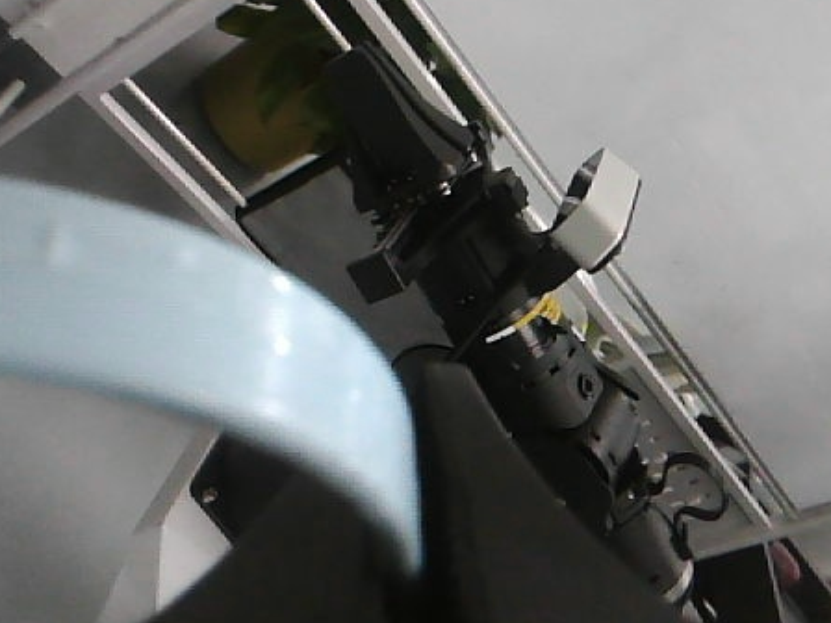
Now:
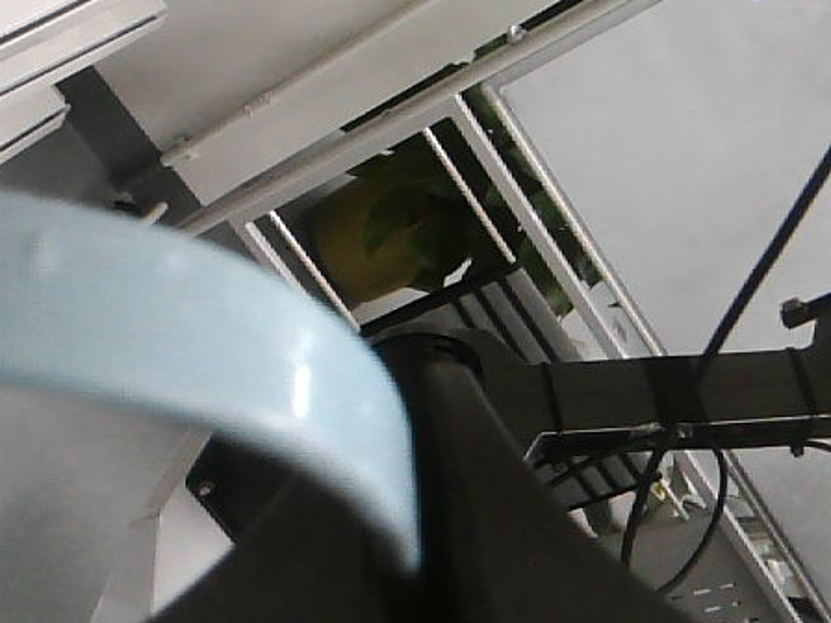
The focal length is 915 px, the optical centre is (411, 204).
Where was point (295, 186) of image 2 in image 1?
[148, 48]
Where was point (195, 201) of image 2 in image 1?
[55, 74]
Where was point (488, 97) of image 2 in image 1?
out of view
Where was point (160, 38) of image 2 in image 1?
out of view
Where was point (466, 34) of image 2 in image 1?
out of view
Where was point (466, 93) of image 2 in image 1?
out of view
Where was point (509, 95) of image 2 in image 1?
out of view
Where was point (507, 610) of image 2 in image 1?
on the gripper
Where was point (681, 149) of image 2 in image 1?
out of view
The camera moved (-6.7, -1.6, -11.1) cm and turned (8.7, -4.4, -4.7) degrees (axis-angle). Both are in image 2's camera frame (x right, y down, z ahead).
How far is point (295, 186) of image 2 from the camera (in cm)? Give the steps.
Same point in image 1: (148, 48)
Lens distortion: small
Without the rotation = (148, 48) rotated by (-8.7, 4.4, 4.7) degrees = (234, 172)
Parallax in x = 234 - 295 = -61 px
Pixels from centre = 234 - 411 = -177 px
Depth = (focal length · move right - pixels from centre · move ahead) / parallax = (915 · (-6.7) - (-177) · (-11.1)) / (-61) = (-6130.5 - 1964.7) / (-61) = -8095.2 / (-61) = 132.7 cm
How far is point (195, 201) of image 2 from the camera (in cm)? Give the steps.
Same point in image 1: (55, 74)
Lens distortion: small
Without the rotation = (55, 74) rotated by (-8.7, 4.4, 4.7) degrees = (143, 190)
Parallax in x = 143 - 195 = -52 px
Pixels from centre = 143 - 411 = -268 px
Depth = (focal length · move right - pixels from centre · move ahead) / parallax = (915 · (-6.7) - (-268) · (-11.1)) / (-52) = (-6130.5 - 2974.8) / (-52) = -9105.3 / (-52) = 175.1 cm
